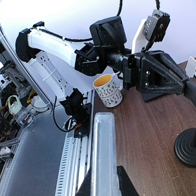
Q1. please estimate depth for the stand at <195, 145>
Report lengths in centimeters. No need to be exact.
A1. approx. 27cm

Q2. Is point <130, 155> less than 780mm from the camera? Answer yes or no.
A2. yes

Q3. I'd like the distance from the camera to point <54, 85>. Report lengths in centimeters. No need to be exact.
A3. approx. 48cm

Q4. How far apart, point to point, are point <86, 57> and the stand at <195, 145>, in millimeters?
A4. approx. 344mm

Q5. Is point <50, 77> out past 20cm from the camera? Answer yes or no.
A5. yes

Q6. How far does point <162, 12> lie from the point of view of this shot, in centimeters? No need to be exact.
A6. approx. 17cm

